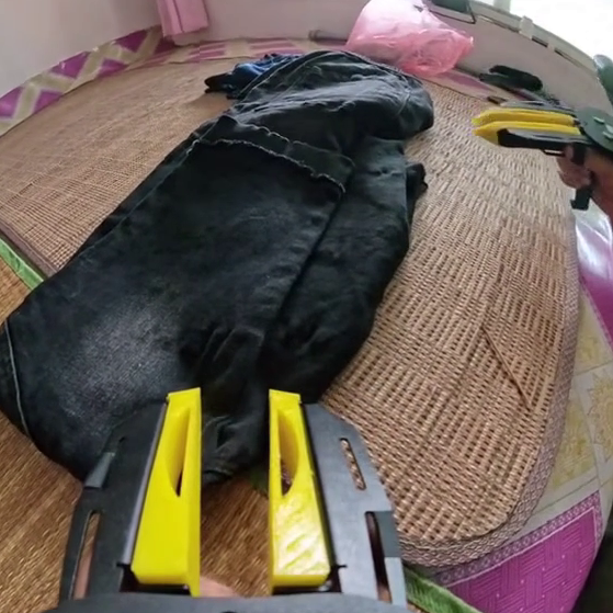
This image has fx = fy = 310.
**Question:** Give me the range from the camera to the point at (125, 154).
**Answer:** 22.4 inches

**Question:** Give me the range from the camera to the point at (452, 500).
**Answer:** 8.3 inches

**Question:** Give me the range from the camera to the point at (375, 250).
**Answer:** 13.0 inches

